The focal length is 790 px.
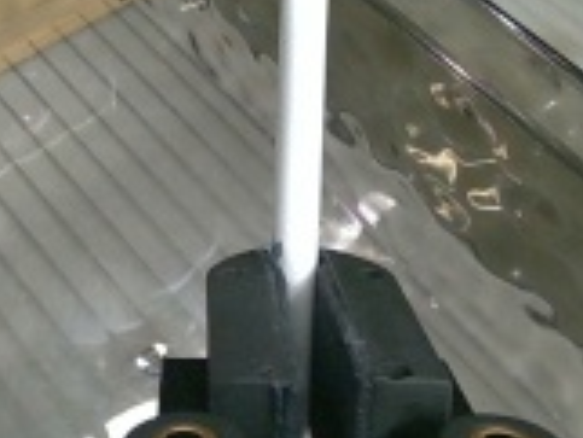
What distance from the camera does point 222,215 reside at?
238 millimetres

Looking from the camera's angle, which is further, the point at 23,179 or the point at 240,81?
the point at 240,81

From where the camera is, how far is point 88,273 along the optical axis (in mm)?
224

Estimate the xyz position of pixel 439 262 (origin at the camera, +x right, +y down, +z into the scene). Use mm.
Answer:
(43, 13, 234)

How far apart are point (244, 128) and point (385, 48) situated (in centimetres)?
7.2

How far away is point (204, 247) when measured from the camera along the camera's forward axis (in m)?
0.232

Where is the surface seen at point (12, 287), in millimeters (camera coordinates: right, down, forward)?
(-80, 20, 219)

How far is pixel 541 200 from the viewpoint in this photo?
0.181 metres

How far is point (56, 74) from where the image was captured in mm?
258

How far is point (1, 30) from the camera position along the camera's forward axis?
25.8 cm

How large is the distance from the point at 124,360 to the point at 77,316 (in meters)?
0.019

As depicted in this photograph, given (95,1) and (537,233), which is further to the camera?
(95,1)

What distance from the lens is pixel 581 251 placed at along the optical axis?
18.0cm

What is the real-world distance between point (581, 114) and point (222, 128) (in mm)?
112

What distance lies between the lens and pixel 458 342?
0.223m

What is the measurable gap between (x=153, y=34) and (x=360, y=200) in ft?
0.309

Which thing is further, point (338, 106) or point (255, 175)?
point (255, 175)
